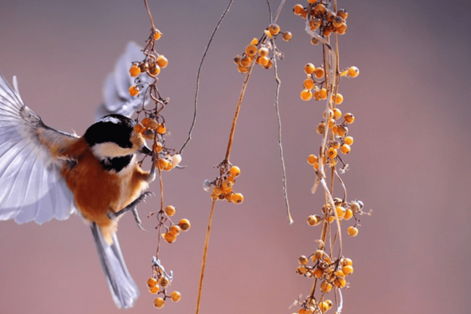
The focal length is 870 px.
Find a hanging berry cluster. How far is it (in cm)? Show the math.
Location: (159, 159)
Edges: (146, 3), (164, 305)
Apparent size = sqrt((164 - 146)^2 + (305 - 3)^2) = 303 px
Real size: about 15.5 cm
Depth = focal length * real size / apparent size = 870 * 15.5 / 303 = 44.5 cm
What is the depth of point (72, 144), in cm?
62.0
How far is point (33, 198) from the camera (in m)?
0.642
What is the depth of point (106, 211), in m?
0.639
